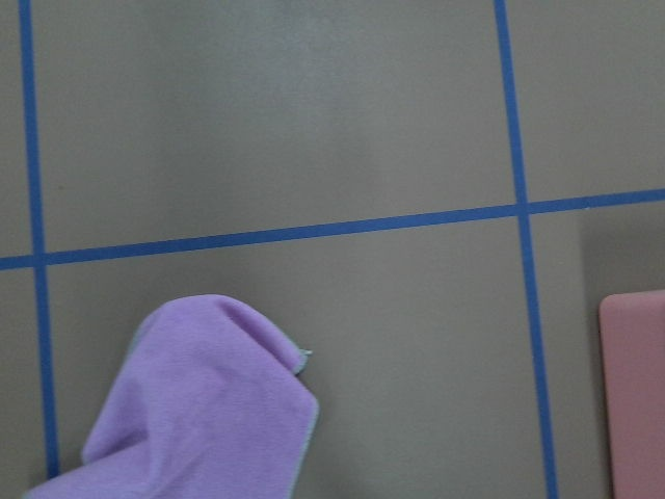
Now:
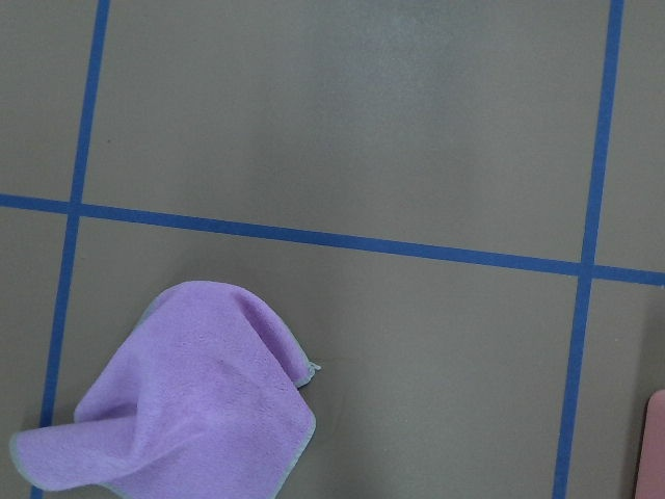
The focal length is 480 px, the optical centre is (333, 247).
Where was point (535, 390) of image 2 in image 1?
[504, 324]
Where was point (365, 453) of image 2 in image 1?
[369, 420]
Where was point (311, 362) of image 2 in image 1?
[301, 349]
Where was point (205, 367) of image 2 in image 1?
[204, 375]
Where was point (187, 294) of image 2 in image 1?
[172, 312]
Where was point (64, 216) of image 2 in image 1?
[31, 269]
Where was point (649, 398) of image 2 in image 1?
[599, 304]
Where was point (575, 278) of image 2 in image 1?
[514, 218]
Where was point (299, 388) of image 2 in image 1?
[296, 375]
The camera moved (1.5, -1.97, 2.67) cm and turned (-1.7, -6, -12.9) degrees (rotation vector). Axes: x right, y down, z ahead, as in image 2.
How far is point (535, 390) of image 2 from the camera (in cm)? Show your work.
Same point in image 1: (504, 324)
Lens distortion: small
Without the rotation = (504, 324) rotated by (1.7, 6, 12.9) degrees = (540, 356)
Shift in y = 356 − 390 = -34 px
Pixels from centre = 356 − 247 = 109 px
Depth = (focal length × move down − pixels from centre × move ahead) ÷ shift = (480 × (-1.97) − 109 × 2.67) ÷ (-34) = (-945.6 − 291.03) ÷ (-34) = -1236.63 ÷ (-34) = 36.4 cm
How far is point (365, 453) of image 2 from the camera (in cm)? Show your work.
Same point in image 1: (369, 420)
Lens distortion: small
Without the rotation = (369, 420) rotated by (1.7, 6, 12.9) degrees = (381, 415)
Shift in y = 415 − 453 = -38 px
Pixels from centre = 415 − 247 = 168 px
Depth = (focal length × move down − pixels from centre × move ahead) ÷ shift = (480 × (-1.97) − 168 × 2.67) ÷ (-38) = (-945.6 − 448.56) ÷ (-38) = -1394.16 ÷ (-38) = 36.7 cm
